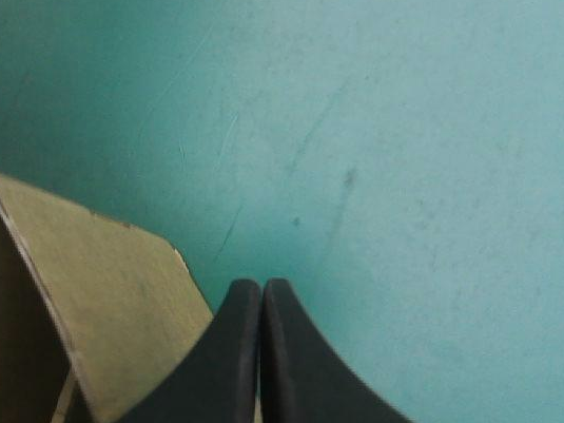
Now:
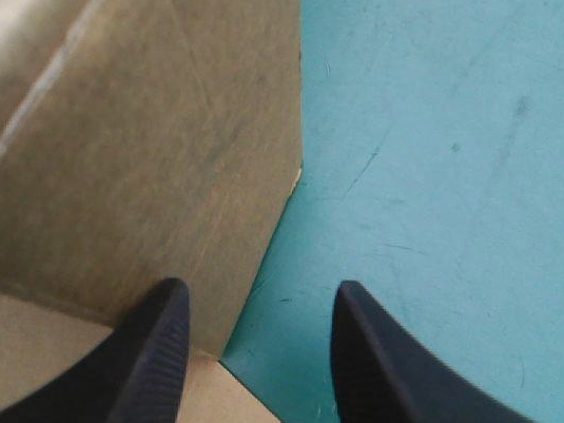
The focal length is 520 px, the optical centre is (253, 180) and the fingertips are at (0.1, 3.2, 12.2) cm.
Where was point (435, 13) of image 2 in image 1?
[273, 92]
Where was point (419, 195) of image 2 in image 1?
[270, 267]
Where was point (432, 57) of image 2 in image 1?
[273, 136]
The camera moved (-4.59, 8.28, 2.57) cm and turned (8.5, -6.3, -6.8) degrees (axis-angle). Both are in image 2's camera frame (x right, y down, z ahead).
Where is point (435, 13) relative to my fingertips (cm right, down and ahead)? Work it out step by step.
Same point in image 1: (273, 92)
Lens distortion: small
Without the rotation = (273, 92) rotated by (-8.5, 6.3, 6.8) degrees = (336, 176)
Shift in y = 176 − 13 = 163 px
Pixels from centre = 176 − 180 = -4 px
Depth = (focal length × move down − pixels from centre × move ahead) / shift = (520 × 8.28 − (-4) × 2.57) / 163 = (4305.6 − (-10.28)) / 163 = 4315.88 / 163 = 26.5 cm
Right of the camera = (x − centre x) × depth / focal length = (435 − 253) × 26.5 / 520 = 9.3 cm
Down from the camera = (y − centre y) × depth / focal length = (13 − 180) × 26.5 / 520 = -8.5 cm
Offset = (right, down, depth) − fingertips = (9.3, -8.5, 26.5) − (0.1, 3.2, 12.2) = (9.2, -11.7, 14.3) cm
Between the fingers? no
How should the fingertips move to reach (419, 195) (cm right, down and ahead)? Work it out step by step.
Same point in image 1: (270, 267)
Lens distortion: small
Without the rotation = (270, 267) rotated by (-8.5, 6.3, 6.8) degrees = (314, 355)
Shift in y = 355 − 195 = 160 px
Pixels from centre = 355 − 180 = 175 px
Depth = (focal length × move down − pixels from centre × move ahead) / shift = (520 × 8.28 − 175 × 2.57) / 160 = (4305.6 − 449.75) / 160 = 3855.85 / 160 = 24.1 cm
Right of the camera = (x − centre x) × depth / focal length = (419 − 253) × 24.1 / 520 = 7.7 cm
Down from the camera = (y − centre y) × depth / focal length = (195 − 180) × 24.1 / 520 = 0.7 cm
Offset = (right, down, depth) − fingertips = (7.7, 0.7, 24.1) − (0.1, 3.2, 12.2) = (7.6, -2.5, 11.9) cm
Between the fingers? no
